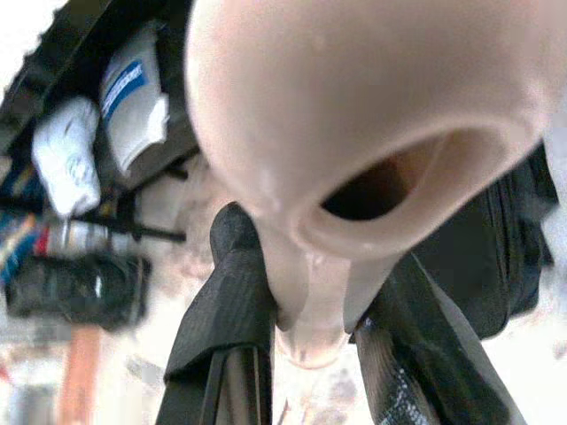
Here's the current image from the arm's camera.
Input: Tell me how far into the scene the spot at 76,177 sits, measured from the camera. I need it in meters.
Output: ~0.715 meters
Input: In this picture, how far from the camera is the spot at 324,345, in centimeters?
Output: ~8.3 centimeters
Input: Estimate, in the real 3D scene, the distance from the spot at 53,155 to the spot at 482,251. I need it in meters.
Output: ~0.781 meters
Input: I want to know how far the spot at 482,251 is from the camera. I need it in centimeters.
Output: ~46.4 centimeters
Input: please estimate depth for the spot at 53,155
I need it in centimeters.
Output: ~72.0 centimeters
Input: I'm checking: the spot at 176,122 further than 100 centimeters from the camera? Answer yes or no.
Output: No
